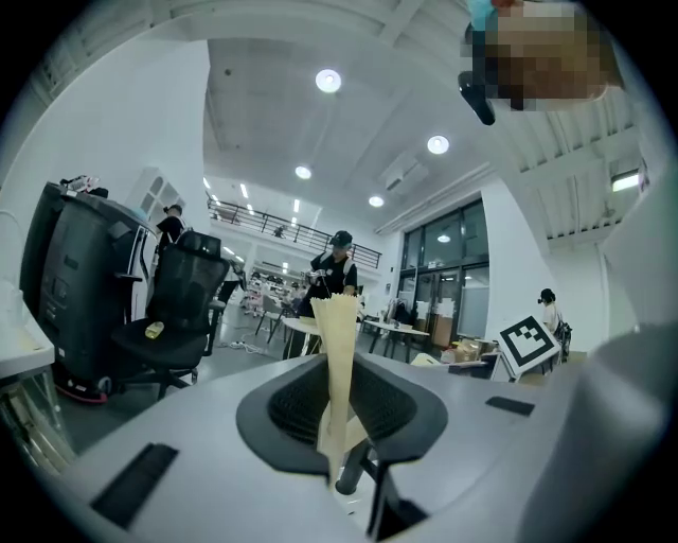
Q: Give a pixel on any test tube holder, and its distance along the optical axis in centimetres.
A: I don't see any test tube holder in this image.
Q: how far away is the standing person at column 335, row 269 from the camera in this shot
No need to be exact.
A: Approx. 165 centimeters
